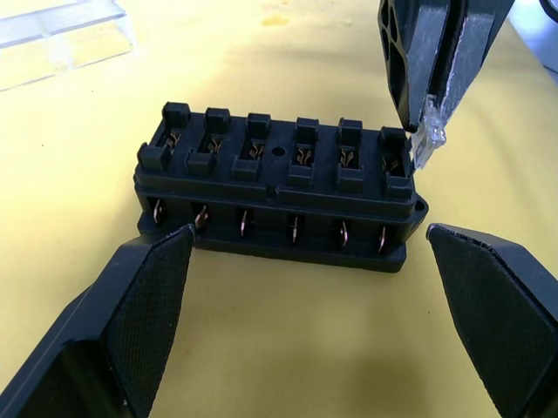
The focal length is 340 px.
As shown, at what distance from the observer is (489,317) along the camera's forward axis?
0.072 meters

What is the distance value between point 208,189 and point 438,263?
7.2 cm

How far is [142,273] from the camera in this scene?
0.069 m

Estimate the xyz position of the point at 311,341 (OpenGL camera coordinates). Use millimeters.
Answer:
(10, -41, -105)

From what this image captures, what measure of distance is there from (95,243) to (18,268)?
0.084ft

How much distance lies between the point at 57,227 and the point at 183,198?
0.186 feet

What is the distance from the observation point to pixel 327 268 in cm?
12.2

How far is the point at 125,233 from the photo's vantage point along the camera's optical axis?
0.432 ft

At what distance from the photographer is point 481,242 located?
3.03 inches

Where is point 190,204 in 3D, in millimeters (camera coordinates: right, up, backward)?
(-30, 1, -115)

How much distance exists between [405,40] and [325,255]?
0.228ft

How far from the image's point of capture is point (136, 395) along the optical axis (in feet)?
0.213

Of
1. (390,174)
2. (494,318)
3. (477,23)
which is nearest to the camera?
(494,318)

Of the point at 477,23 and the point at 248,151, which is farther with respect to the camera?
the point at 248,151

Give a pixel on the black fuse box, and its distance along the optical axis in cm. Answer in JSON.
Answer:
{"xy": [276, 187], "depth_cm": 11.0}

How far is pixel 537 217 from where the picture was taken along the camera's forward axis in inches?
5.25

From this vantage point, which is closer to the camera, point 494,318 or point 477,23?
point 494,318

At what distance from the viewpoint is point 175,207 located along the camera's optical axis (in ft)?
0.389
